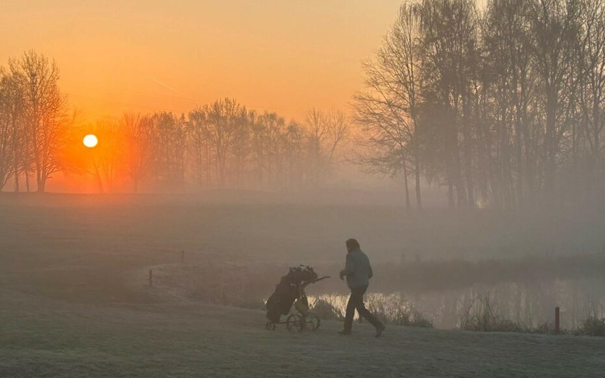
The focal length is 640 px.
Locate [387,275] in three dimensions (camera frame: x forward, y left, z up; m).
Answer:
(35.82, -4.76, -4.83)

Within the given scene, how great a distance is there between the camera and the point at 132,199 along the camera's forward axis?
230ft

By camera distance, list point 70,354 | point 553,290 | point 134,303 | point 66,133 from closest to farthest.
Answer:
point 70,354 → point 134,303 → point 553,290 → point 66,133

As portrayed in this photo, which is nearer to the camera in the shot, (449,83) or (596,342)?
(596,342)

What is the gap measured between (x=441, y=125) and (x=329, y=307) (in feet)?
109

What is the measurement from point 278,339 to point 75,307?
8083mm

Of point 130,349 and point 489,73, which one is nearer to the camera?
point 130,349

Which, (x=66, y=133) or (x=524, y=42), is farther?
(x=66, y=133)

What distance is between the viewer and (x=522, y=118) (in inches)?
2008

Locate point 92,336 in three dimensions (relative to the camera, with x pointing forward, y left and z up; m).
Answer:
(13.93, 4.62, -3.23)

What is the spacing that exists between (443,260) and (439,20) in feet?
72.0

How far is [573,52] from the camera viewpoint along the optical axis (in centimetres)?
4918

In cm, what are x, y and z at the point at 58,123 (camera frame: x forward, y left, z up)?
(7062, 2741, 734)

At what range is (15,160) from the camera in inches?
2706

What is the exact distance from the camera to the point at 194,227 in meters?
53.0

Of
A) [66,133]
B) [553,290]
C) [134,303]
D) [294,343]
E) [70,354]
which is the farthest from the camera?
[66,133]

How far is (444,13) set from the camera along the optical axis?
168ft

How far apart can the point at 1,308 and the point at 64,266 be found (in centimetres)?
1313

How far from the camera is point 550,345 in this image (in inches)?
578

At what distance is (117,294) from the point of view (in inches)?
914

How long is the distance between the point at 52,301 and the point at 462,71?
126 feet

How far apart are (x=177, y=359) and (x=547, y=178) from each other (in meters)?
46.8

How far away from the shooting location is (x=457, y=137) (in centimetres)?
5380
